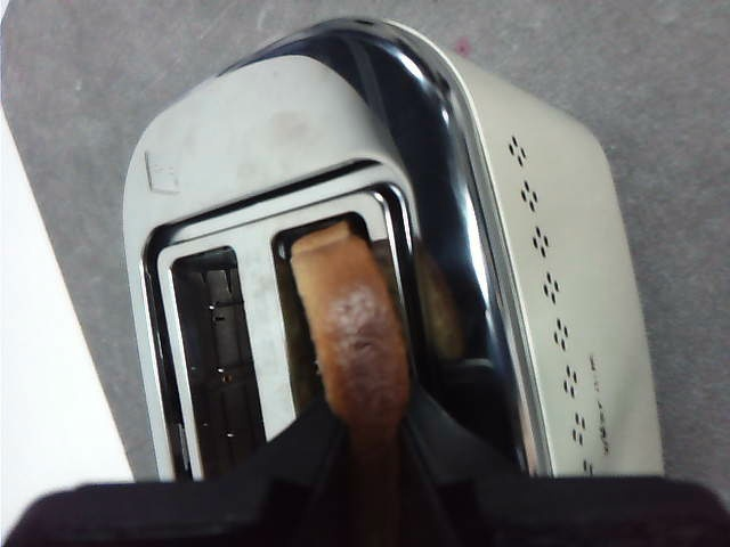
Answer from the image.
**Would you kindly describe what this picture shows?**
A dark gripper holds a piece of bread at one slot of a cream and shiny metal two-slot toaster on a grey surface.

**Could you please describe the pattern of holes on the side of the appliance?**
Small dark holes are grouped in little clusters that run in a line along the side.

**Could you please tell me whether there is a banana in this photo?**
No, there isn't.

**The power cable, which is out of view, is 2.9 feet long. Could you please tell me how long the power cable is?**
The power cable is 2.9 feet long.

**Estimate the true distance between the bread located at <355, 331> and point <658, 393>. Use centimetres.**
21.9cm

